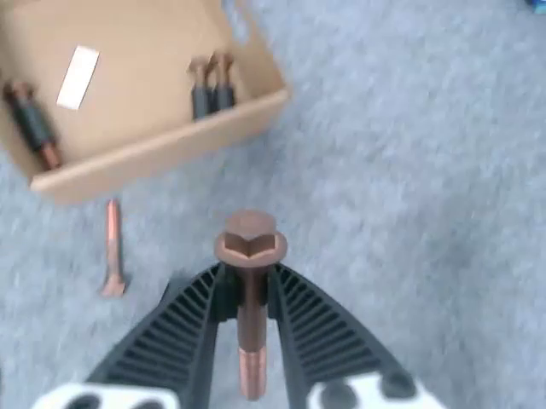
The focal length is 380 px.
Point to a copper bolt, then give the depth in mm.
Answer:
(249,249), 119 mm

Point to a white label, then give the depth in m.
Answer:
(78, 66), 0.321 m

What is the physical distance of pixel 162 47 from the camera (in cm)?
34.4

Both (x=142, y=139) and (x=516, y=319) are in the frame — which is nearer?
(x=142, y=139)

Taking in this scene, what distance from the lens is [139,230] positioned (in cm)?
30.9

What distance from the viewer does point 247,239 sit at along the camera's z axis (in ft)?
0.385

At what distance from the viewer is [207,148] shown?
12.49 inches

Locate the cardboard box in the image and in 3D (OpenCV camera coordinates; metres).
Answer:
[161, 146], at (-0.075, -0.039, 0.263)

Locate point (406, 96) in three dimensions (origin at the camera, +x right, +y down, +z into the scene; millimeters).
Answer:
(138, -110, 396)

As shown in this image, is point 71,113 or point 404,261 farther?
point 404,261

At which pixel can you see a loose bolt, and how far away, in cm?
(113, 247), 29.9 cm

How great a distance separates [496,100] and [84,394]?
18.69 inches

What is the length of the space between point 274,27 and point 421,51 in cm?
16.2

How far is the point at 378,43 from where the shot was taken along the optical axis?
0.402 meters

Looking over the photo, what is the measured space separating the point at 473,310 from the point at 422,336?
61 mm

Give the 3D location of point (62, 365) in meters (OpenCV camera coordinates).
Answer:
(-0.150, 0.117, 0.278)

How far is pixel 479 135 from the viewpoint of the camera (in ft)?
1.337

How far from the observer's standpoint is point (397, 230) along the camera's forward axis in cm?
36.3

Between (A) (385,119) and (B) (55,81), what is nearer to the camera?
(B) (55,81)

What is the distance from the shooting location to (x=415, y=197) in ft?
1.227

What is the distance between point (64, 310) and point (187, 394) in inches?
9.90
